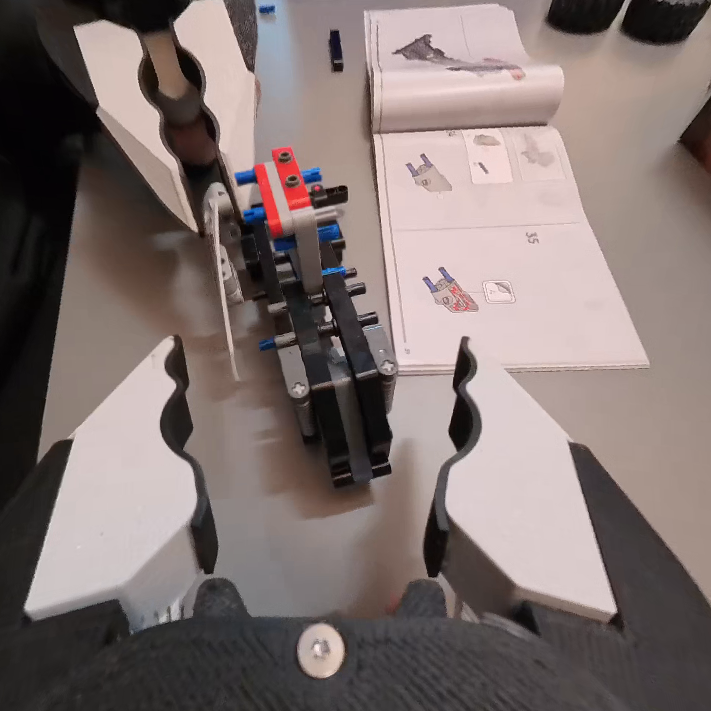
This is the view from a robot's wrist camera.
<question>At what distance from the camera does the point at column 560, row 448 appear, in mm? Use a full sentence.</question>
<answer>The z-distance from the camera to the point at column 560, row 448 is 88 millimetres.</answer>
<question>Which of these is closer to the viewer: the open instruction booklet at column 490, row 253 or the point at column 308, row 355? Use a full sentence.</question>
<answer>Between the open instruction booklet at column 490, row 253 and the point at column 308, row 355, the lens is nearest to the point at column 308, row 355.</answer>
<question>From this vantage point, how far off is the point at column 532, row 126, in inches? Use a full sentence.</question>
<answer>Looking through the camera, the point at column 532, row 126 is about 12.1 inches away.</answer>
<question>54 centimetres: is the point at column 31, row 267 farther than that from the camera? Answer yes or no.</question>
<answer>No</answer>
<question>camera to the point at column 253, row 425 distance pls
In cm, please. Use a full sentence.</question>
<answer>In camera coordinates, the point at column 253, row 425 has a depth of 19.6 centimetres.</answer>
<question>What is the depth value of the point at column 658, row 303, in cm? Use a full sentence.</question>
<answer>The camera is separated from the point at column 658, row 303 by 23.9 centimetres.</answer>
